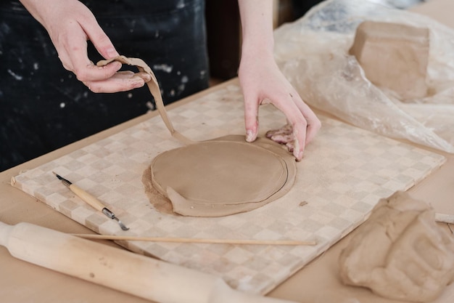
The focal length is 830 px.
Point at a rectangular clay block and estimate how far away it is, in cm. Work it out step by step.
Position in the image: (393, 57)
Endpoints: (359, 25), (426, 87)
Apparent size = sqrt((426 - 359)**2 + (87 - 25)**2) = 91 px
True size ~ 15.0 cm
Distance = focal length * true size / apparent size = 830 * 15.0 / 91 = 136.8 cm
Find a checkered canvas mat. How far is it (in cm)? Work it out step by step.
Position in the image: (294, 215)
Endpoints: (21, 189), (442, 163)
Apparent size = sqrt((442 - 21)**2 + (189 - 163)**2) = 422 px
True size ~ 56.8 cm
Distance = focal length * true size / apparent size = 830 * 56.8 / 422 = 111.7 cm
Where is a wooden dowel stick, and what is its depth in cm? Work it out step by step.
Position in the image: (196, 240)
Endpoints: (72, 234), (316, 243)
Apparent size = sqrt((316 - 72)**2 + (243 - 234)**2) = 244 px
True size ~ 29.5 cm
Distance = focal length * true size / apparent size = 830 * 29.5 / 244 = 100.3 cm
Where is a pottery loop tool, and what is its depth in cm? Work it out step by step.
Position in the image: (91, 200)
Endpoints: (52, 171), (128, 229)
Apparent size = sqrt((128 - 52)**2 + (229 - 171)**2) = 96 px
True size ~ 12.4 cm
Distance = focal length * true size / apparent size = 830 * 12.4 / 96 = 107.2 cm
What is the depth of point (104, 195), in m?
1.107
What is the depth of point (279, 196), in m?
1.095
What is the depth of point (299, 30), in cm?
155.9
